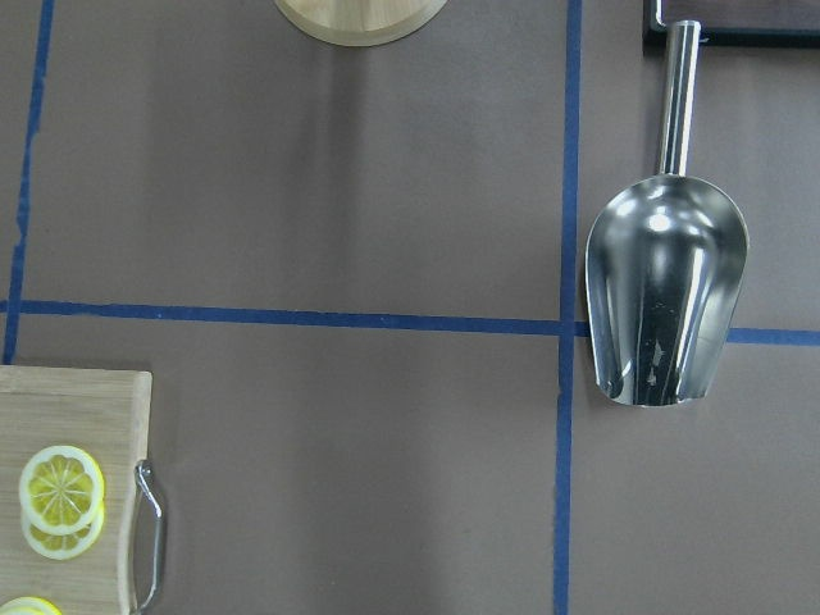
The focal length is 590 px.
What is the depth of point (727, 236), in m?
0.363
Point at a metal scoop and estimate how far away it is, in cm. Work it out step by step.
Location: (668, 244)
Endpoints: (610, 202), (745, 229)
Apparent size = sqrt((745 - 610)**2 + (229 - 202)**2) = 138 px
Actual size ~ 8.2 cm
Distance from the camera = focal length * actual size / apparent size = 590 * 8.2 / 138 = 35.1 cm
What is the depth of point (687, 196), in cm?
36.2
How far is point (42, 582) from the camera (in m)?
0.399
